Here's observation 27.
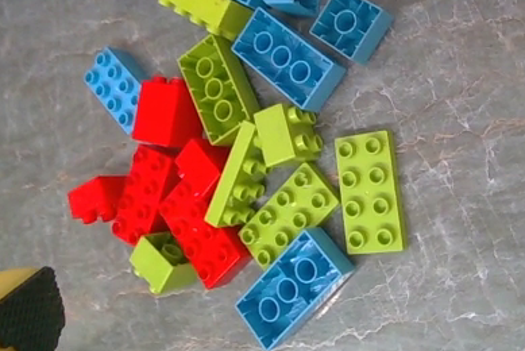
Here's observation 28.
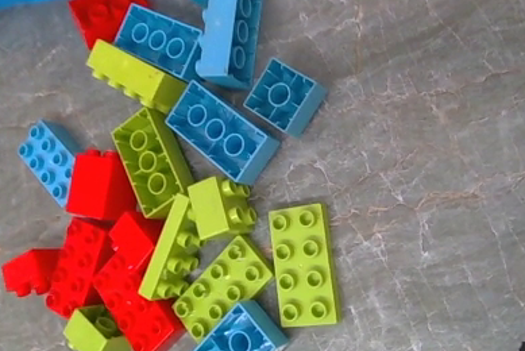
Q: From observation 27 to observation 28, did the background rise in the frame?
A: no
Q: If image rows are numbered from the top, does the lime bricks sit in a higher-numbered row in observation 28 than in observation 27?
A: yes
